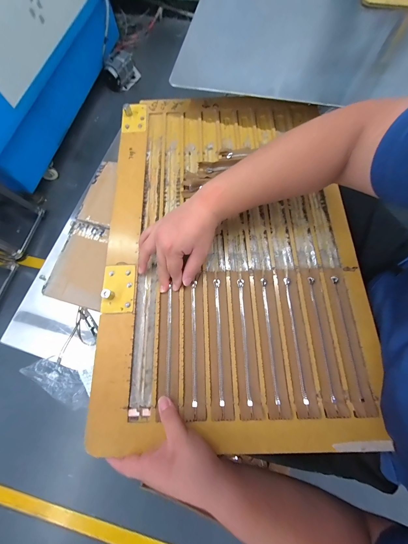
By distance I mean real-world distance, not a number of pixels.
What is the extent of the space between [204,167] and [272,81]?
0.939 feet

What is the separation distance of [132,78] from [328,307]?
2.174 meters

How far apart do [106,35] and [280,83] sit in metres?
1.729

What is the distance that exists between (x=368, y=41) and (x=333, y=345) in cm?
65.7

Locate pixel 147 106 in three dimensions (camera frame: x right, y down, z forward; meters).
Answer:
(-0.134, -0.392, 0.492)

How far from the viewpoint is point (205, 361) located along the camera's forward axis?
1.077 ft

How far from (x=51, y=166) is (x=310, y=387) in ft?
5.798

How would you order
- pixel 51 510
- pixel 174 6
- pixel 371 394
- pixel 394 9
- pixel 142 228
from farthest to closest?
1. pixel 174 6
2. pixel 51 510
3. pixel 394 9
4. pixel 142 228
5. pixel 371 394

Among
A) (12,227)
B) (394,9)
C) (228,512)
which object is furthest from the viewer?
(12,227)

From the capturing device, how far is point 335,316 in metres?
0.345

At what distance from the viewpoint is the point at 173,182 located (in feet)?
1.430

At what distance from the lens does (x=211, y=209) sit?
31.6cm

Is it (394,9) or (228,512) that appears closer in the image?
(228,512)

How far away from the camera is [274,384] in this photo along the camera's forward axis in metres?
0.317

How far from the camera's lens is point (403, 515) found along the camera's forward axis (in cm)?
32.3

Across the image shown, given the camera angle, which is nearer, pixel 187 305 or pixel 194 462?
pixel 194 462

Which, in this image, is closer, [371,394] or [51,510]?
[371,394]

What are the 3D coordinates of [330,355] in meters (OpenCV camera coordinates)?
(0.198, 0.131, 0.327)

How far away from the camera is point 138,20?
1807 mm

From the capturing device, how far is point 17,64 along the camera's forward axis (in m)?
1.043

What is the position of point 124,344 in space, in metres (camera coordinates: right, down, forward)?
(-0.128, 0.117, 0.335)

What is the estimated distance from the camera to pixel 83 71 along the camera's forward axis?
4.357ft

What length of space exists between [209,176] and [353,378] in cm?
43.3
